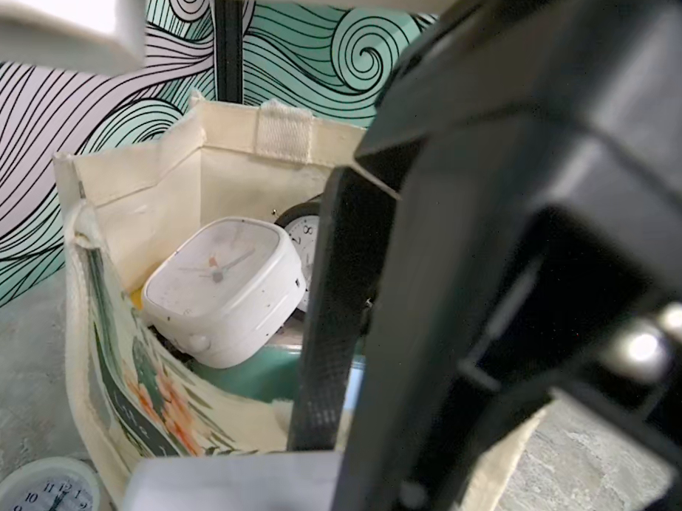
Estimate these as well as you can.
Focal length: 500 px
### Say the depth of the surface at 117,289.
About 8.3 in.

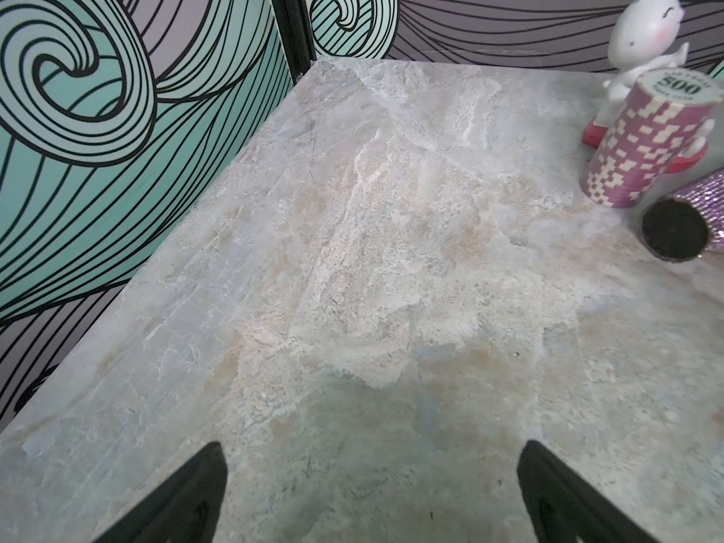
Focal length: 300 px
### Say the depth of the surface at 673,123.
About 6.3 in.

